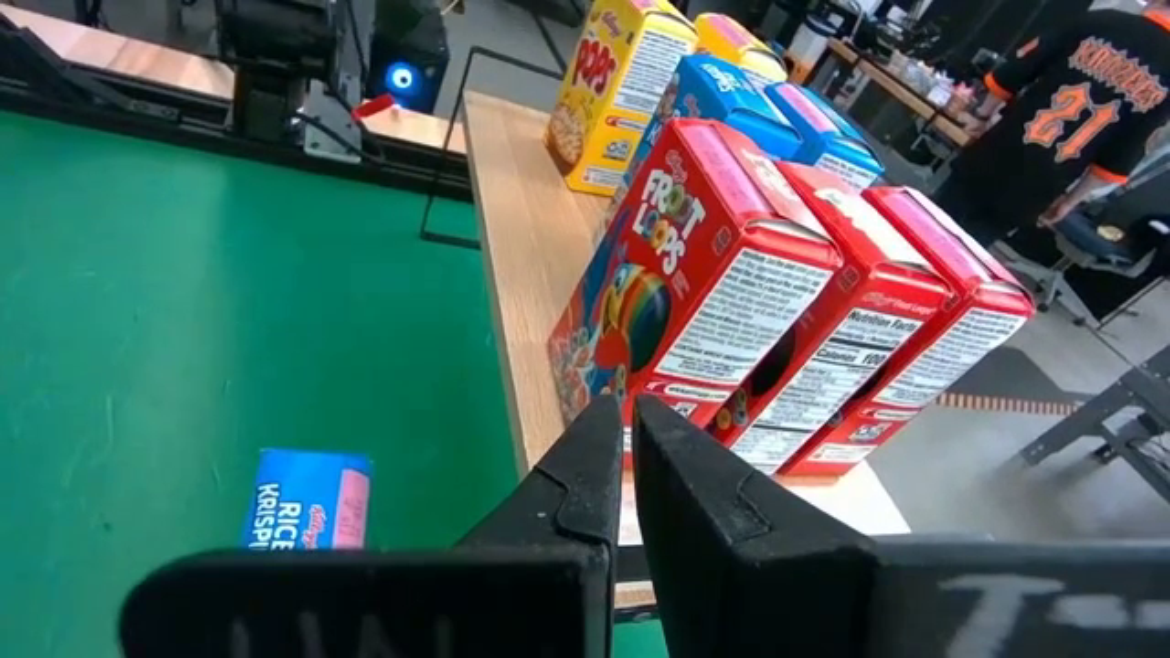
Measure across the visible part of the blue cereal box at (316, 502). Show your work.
Real span ≈ 3.7 cm
Endpoints: (255, 498), (366, 506)
Span in the image = sqrt((366 - 255)^2 + (506 - 498)^2) = 111 px
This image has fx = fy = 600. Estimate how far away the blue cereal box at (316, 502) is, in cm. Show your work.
Depth = focal length * real span / span in the image = 600 * 3.7 / 111 = 20.0 cm
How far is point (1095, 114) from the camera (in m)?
2.188
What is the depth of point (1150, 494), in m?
2.486
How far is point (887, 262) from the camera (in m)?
0.192
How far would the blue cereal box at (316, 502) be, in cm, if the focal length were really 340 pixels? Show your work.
Depth = focal length * real span / span in the image = 340 * 3.7 / 111 = 11.3 cm
